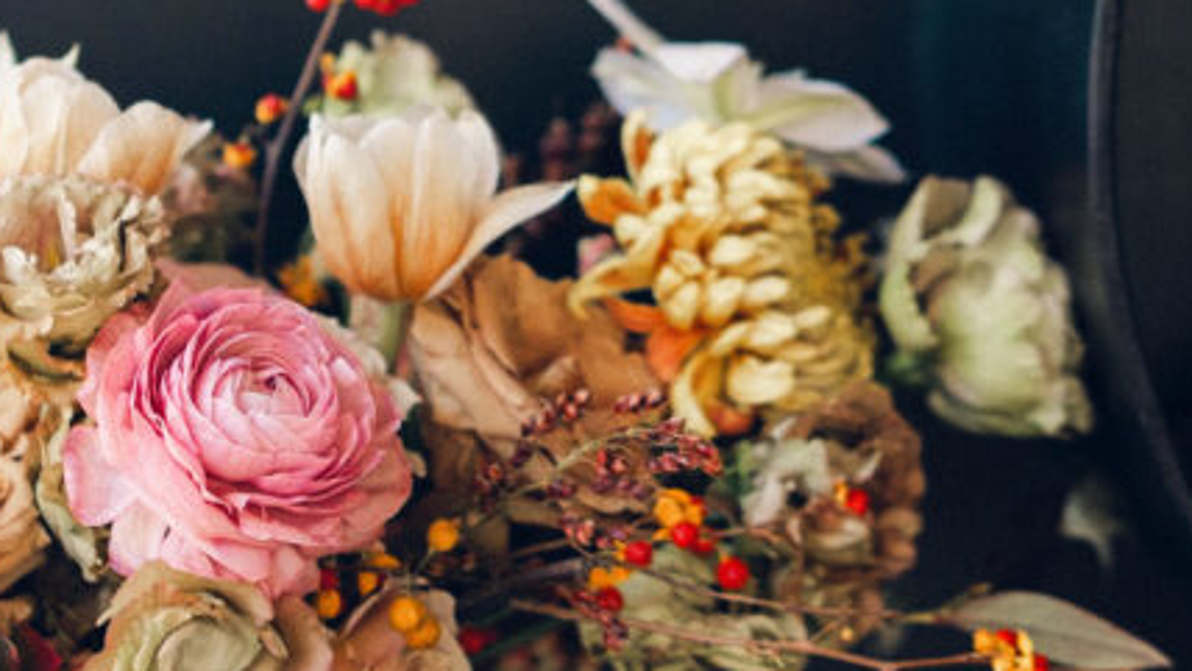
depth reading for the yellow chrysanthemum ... 0.63 m
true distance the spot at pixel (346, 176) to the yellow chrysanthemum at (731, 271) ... 0.10 m
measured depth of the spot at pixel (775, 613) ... 0.62 m
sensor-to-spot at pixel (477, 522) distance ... 0.61 m
